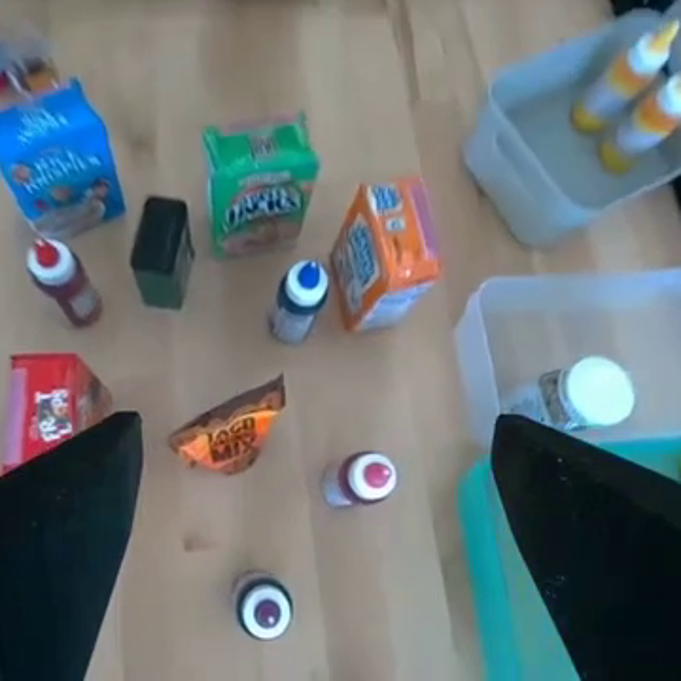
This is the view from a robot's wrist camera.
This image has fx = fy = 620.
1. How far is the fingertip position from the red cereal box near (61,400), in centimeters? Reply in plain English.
The red cereal box near (61,400) sits 27.0 centimeters from the gripper's fingertips.
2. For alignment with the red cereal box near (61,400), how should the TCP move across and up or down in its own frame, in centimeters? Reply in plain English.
The in-plane displacement from the gripper axis to the red cereal box near (61,400) amounts to 12.7 centimeters to the left and 10.0 centimeters down.
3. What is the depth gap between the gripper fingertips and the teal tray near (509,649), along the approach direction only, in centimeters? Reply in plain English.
The axial distance from the jaws to the teal tray near (509,649) is 21.2 centimeters.
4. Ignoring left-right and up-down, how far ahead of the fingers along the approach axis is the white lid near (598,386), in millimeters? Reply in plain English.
Only counting the approach direction, the white lid near (598,386) is forward of the fingertip plane by 261 millimeters.
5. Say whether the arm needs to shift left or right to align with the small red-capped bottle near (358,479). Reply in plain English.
The lateral correction needed for the small red-capped bottle near (358,479) is to the right.
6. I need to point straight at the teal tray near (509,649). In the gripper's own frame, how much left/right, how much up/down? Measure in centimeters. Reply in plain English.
In the gripper's frame, pointing the fingers straight at the teal tray near (509,649) calls for a shift of 15.1 centimeters to the right and 28.3 centimeters down.
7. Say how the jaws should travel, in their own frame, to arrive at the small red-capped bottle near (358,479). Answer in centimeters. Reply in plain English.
Measured from the fingertips in the gripper frame, the small red-capped bottle near (358,479) lies 4.5 centimeters to the right, 15.9 centimeters down and 22.7 centimeters forward.
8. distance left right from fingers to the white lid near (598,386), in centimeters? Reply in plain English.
With respect to the gripper tips, the lateral displacement of the white lid near (598,386) is 20.2 centimeters to the right.
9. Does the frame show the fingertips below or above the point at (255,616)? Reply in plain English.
The fingertips appear above the point at (255,616) in the frame.
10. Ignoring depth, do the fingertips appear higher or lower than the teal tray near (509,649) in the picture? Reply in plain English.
The fingertips are higher in the picture.
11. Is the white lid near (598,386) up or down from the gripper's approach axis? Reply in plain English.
To aim directly at the white lid near (598,386), the end effector must shift, in its own frame, down.
